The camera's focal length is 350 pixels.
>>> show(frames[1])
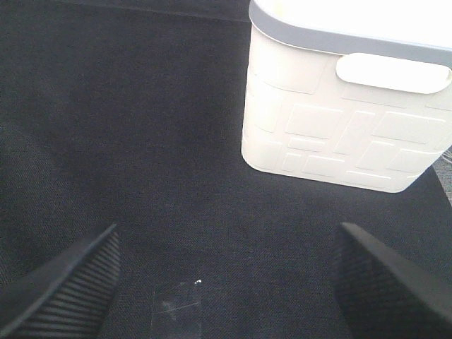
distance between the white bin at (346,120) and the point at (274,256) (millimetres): 155
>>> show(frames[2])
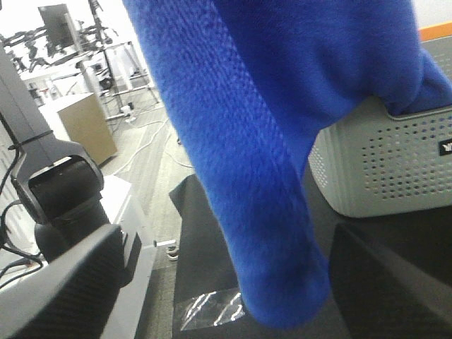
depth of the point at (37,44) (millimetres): 3346
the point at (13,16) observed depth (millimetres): 3204
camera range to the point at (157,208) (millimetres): 2013
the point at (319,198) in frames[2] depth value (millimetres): 467
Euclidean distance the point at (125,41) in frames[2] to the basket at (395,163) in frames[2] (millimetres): 4033
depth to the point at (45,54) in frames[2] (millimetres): 3394
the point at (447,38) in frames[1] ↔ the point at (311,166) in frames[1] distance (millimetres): 206
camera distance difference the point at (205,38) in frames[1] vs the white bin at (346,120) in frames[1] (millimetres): 257
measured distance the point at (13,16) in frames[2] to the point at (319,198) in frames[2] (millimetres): 3658
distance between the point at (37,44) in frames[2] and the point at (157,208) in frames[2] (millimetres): 2346
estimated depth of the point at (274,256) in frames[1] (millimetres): 365
